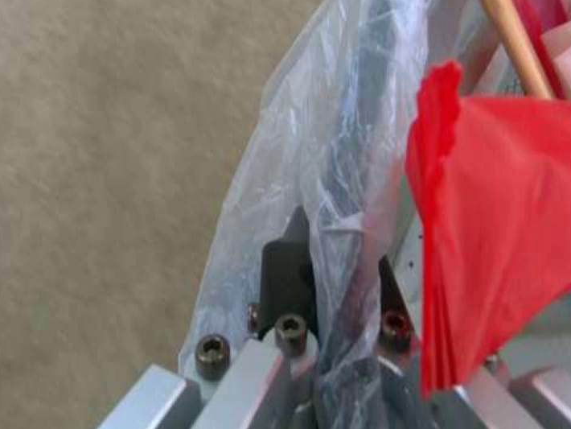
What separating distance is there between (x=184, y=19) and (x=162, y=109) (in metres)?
0.098

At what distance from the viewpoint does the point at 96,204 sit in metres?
0.388

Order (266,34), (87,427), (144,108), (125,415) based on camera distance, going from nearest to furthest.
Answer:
(125,415) → (87,427) → (144,108) → (266,34)

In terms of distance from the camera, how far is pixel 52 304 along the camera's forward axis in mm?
354

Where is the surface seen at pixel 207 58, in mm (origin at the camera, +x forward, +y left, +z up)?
(463, 91, 136)

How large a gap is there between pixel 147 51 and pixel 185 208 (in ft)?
0.506

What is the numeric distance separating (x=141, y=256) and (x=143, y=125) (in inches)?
4.39

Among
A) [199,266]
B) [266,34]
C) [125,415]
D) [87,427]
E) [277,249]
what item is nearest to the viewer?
[125,415]

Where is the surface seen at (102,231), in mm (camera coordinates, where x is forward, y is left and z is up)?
(382, 179, -13)

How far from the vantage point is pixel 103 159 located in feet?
1.324

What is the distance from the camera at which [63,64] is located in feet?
1.406

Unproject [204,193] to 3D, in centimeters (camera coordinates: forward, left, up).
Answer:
(41.2, 8.4, 1.6)

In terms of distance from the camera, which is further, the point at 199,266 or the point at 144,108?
the point at 144,108

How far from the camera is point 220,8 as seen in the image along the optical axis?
1.600 ft

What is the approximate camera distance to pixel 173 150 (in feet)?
1.380

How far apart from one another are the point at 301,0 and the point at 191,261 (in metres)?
0.295

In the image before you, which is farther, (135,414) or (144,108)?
(144,108)

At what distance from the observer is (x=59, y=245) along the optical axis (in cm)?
37.0

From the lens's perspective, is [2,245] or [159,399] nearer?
[159,399]

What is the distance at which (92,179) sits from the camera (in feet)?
1.296

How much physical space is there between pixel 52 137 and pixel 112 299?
0.146 meters

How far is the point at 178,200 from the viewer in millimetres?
405

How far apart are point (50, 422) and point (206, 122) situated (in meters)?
0.263
